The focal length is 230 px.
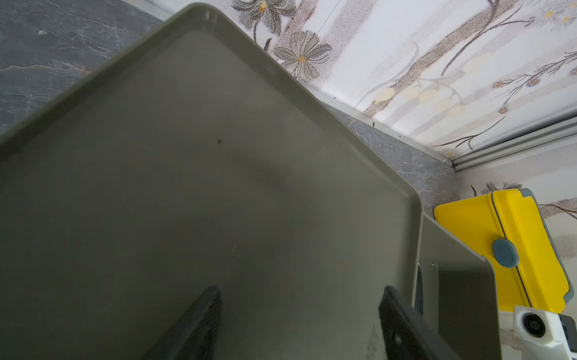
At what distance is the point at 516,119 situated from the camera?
552 millimetres

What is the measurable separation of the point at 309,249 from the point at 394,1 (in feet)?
1.289

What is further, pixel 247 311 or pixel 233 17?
pixel 233 17

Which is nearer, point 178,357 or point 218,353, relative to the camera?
point 178,357

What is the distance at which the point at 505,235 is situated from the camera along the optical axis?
1.414ft

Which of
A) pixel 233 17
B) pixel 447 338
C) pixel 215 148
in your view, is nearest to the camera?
pixel 215 148

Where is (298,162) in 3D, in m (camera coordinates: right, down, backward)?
(0.006, -0.010, -0.137)

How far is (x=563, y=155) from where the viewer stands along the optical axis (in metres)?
0.525

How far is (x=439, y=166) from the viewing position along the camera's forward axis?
0.635 meters

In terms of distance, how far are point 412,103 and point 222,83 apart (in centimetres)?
52.7

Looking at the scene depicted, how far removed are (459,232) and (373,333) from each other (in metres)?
0.482

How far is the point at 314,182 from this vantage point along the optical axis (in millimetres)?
139

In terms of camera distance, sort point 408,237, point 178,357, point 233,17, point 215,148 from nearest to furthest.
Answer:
point 178,357 → point 215,148 → point 408,237 → point 233,17

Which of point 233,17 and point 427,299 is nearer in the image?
point 427,299

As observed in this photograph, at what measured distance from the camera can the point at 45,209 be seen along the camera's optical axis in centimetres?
8.3

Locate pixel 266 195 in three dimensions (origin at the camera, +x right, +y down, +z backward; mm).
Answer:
(-11, 7, -122)

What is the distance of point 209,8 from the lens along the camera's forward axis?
127 millimetres

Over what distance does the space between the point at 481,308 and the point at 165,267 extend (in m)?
0.271

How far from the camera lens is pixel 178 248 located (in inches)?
3.88

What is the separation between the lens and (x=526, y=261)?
0.411 meters

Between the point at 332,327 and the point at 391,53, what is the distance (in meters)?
0.448

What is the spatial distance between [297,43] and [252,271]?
0.401 meters

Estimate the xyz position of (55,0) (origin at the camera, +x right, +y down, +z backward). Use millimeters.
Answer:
(-280, -203, -280)
